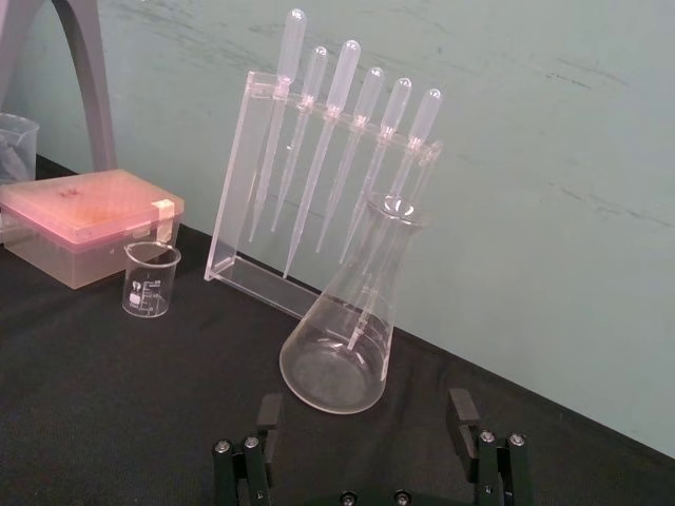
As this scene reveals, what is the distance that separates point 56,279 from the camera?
328 millimetres

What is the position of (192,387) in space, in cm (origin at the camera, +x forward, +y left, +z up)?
(28.0, 10.1, -8.7)

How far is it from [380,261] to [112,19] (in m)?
0.738

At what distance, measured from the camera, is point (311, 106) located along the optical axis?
13.02 inches

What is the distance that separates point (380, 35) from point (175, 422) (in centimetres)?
54.8

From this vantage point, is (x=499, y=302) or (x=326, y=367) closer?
(x=326, y=367)

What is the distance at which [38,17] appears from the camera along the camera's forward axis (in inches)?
29.09

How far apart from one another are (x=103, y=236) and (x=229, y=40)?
1.546 ft

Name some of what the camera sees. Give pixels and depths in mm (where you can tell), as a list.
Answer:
- pipette stand [317,170]: 350 mm
- clear conical flask [350,328]

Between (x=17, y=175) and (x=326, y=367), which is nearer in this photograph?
(x=326, y=367)

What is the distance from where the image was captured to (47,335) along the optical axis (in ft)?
0.915

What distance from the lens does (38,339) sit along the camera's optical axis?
273 mm

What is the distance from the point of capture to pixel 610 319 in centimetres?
59.5

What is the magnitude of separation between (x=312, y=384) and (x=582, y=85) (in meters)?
0.493

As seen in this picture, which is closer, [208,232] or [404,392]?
[404,392]

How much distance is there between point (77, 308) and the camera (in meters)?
0.309

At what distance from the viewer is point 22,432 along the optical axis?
0.219 metres

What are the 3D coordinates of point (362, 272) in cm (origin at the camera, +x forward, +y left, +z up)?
(28.2, -1.4, -0.9)
